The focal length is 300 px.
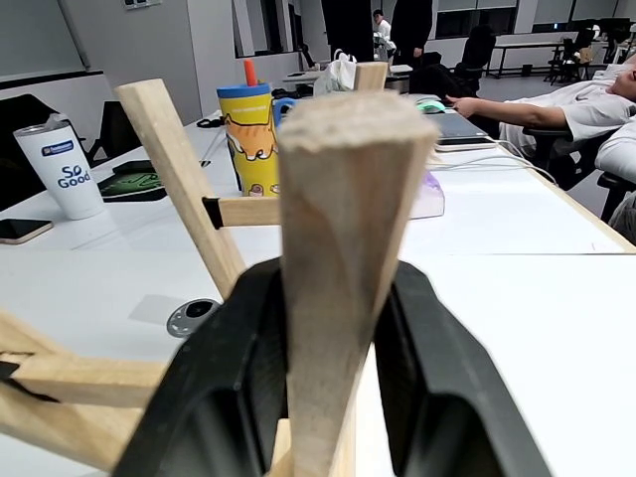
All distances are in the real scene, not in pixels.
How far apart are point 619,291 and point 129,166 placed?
1055 mm

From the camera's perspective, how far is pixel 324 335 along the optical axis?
0.235 feet

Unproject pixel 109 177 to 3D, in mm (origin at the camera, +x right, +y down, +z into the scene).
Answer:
(-578, -200, 814)

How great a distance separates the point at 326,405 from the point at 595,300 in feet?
1.181

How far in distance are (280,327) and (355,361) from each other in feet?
0.071

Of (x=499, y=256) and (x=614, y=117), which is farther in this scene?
(x=614, y=117)

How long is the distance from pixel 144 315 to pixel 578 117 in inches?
59.91

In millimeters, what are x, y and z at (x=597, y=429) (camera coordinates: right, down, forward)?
(196, 128, 212)

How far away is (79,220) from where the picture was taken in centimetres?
59.9

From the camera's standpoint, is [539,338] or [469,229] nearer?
[539,338]

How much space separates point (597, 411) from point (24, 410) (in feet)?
1.142

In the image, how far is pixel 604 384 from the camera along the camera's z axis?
0.784 feet

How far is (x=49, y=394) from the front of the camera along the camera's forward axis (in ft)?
0.360

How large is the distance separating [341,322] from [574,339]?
31.5 cm

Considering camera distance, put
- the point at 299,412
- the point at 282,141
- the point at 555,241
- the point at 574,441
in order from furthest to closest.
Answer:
the point at 555,241 → the point at 574,441 → the point at 299,412 → the point at 282,141

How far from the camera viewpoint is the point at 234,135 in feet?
1.615

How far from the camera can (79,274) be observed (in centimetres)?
43.2

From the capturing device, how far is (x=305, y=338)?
0.074 meters

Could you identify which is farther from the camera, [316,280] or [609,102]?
[609,102]

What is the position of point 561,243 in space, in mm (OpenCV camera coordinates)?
(318, -10, 404)

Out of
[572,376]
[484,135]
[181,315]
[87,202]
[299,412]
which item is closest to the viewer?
[299,412]

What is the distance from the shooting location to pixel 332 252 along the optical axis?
6.0cm

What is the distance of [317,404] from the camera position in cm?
9.1
